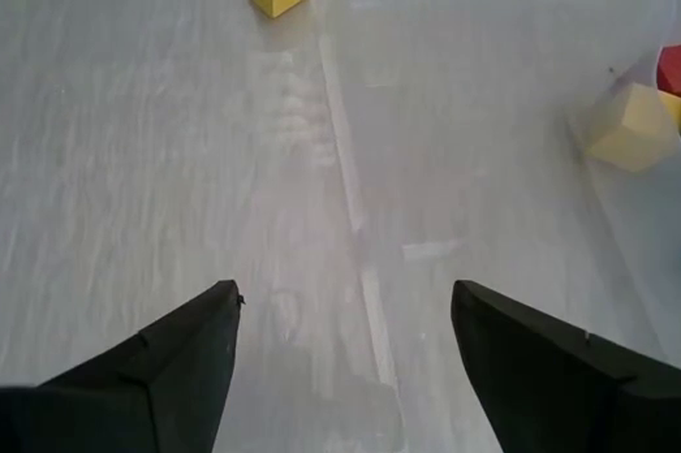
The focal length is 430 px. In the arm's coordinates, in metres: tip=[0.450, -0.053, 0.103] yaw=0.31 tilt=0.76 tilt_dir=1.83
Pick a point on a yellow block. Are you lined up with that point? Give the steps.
Yellow block: pixel (632, 132)
Where the gripper would land if lowered straight down: (314, 355)
Gap right in the picture ~ 0.160 m
Gap up in the picture ~ 0.106 m
Picture right, in the arm's axes = (cos(yaw), sin(yaw)) = (cos(0.31), sin(0.31)) = (0.952, 0.305)
Picture up, in the arm's axes = (-sin(yaw), cos(yaw)) = (-0.305, 0.952)
Move = gap right * picture right + gap up * picture up = 0.160 * (0.952, 0.305) + 0.106 * (-0.305, 0.952) = (0.120, 0.150) m
Target = tip + move = (0.450, -0.053) + (0.120, 0.150) = (0.570, 0.097) m
Length of the move = sqrt(0.120**2 + 0.150**2) = 0.192 m
Lined up (within 0.02 m)? 0.192 >= 0.02, so no
